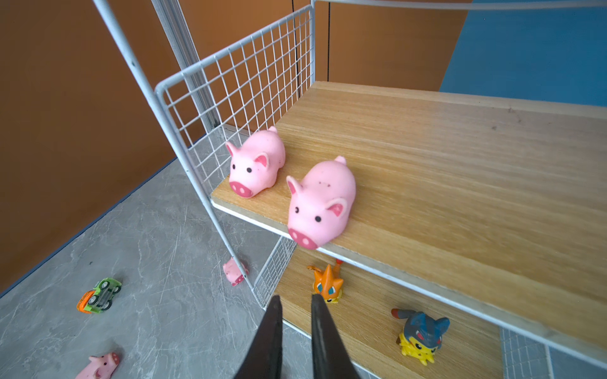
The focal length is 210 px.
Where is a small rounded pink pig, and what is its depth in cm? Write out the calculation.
Location: (323, 196)
Edges: (288, 218), (355, 189)
Span in the image = √((355 − 288)² + (218 − 189)²) = 73 px
Real span ≈ 3.9 cm
Distance from the camera = focal length × real span ÷ span in the image = 210 × 3.9 ÷ 73 = 11.2 cm
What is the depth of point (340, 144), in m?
0.172
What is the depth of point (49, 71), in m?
0.391
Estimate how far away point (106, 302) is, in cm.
34.8
